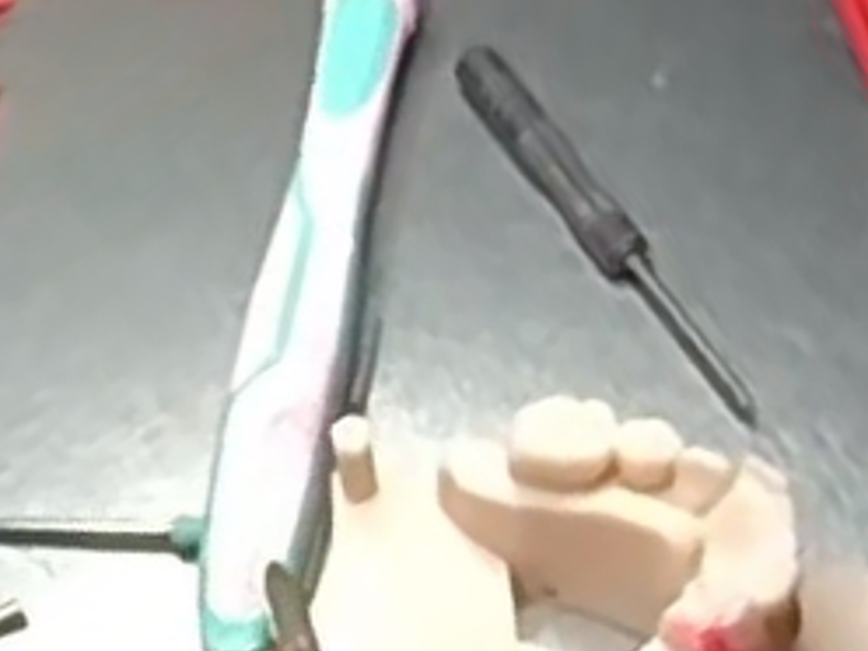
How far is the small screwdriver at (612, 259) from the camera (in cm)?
28.1
